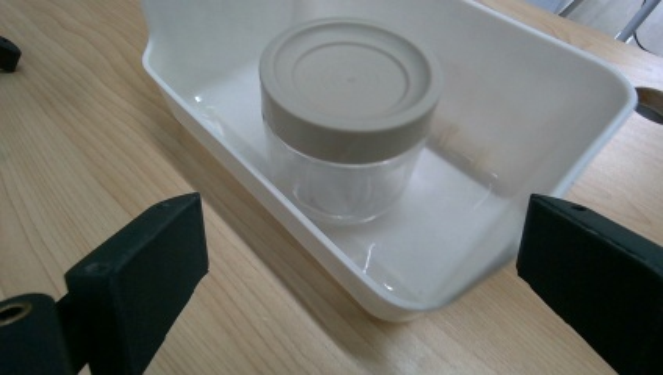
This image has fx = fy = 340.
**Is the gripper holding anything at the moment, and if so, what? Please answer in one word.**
Nothing

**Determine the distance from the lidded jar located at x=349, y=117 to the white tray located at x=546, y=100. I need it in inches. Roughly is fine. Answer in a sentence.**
The distance separating the lidded jar located at x=349, y=117 and the white tray located at x=546, y=100 is roughly 5 in.

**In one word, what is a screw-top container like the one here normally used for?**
Storage

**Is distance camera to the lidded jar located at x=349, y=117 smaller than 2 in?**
no

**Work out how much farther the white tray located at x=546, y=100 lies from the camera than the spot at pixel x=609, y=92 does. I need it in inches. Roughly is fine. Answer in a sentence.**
Relative to the camera, the white tray located at x=546, y=100 is deeper than the spot at pixel x=609, y=92 by 1 in.

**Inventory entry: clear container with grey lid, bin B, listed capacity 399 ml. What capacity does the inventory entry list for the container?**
The entry lists a capacity of 399 ml.

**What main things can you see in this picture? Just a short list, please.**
Lidded jar, white tray, wooden table, black gripper fingers

